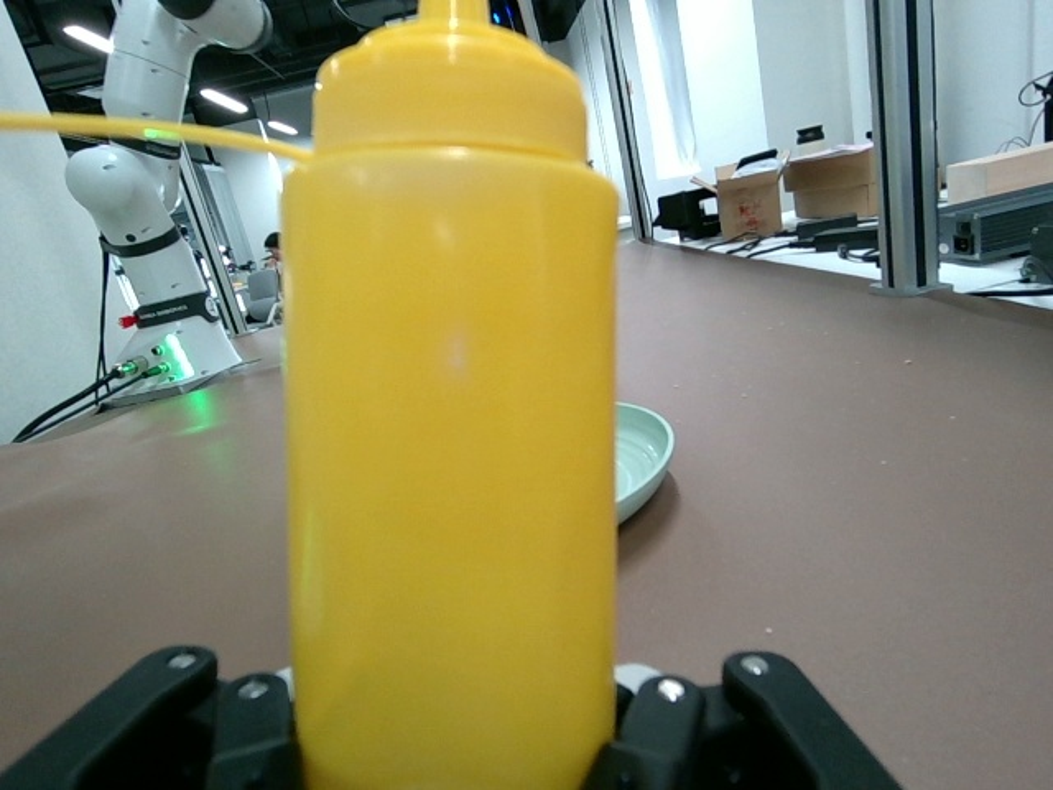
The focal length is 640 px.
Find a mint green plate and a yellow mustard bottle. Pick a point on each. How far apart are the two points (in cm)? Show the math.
Mint green plate: pixel (645, 443), depth ≈ 40.0 cm
Yellow mustard bottle: pixel (448, 239), depth ≈ 7.8 cm
Offset across the image ≈ 9.5 cm
Depth offset = 40.0 - 7.8 = 32.2 cm
Total distance = √(offset across the image² + depth offset²) = √(9.5² + 32.2²) = 33.6 cm
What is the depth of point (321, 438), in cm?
8.3
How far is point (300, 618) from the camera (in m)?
0.090
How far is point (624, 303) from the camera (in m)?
0.952
